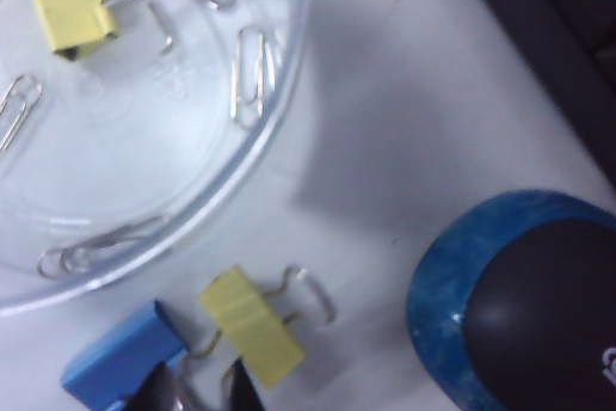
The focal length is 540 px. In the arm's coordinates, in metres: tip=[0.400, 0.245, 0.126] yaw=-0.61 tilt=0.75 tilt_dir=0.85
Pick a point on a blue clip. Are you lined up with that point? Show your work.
Blue clip: at (123, 362)
Going straight down, the gripper lands at: (204, 339)
Error right in the picture ≈ -0.018 m
Error up in the picture ≈ -0.004 m
Picture right, in the arm's axes = (cos(yaw), sin(yaw)) = (cos(-0.61), sin(-0.61)) = (0.820, -0.573)
Picture up, in the arm's axes = (-sin(yaw), cos(yaw)) = (0.573, 0.820)
Move = error right × picture right + error up × picture up = -0.018 × (0.820, -0.573) + (-0.004) × (0.573, 0.820) = (-0.017, 0.007) m
New position = tip + move = (0.400, 0.245) + (-0.017, 0.007) = (0.383, 0.252) m
Length of the move = √((-0.017)² + 0.007²) = 0.018 m
Lined up (within 0.02 m)? 0.018 < 0.02, so yes
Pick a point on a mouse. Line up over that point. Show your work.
Mouse: at (529, 316)
Going straight down, the gripper lands at: (204, 339)
Error right in the picture ≈ 0.062 m
Error up in the picture ≈ 0.009 m
Picture right, in the arm's axes = (cos(yaw), sin(yaw)) = (cos(-0.61), sin(-0.61)) = (0.820, -0.573)
Picture up, in the arm's axes = (-sin(yaw), cos(yaw)) = (0.573, 0.820)
Move = error right × picture right + error up × picture up = 0.062 × (0.820, -0.573) + 0.009 × (0.573, 0.820) = (0.056, -0.028) m
New position = tip + move = (0.400, 0.245) + (0.056, -0.028) = (0.456, 0.217) m
Length of the move = √(0.056² + (-0.028)²) = 0.063 m
Lined up to begin with (within 0.02 m)? 0.063 ≥ 0.02, so no
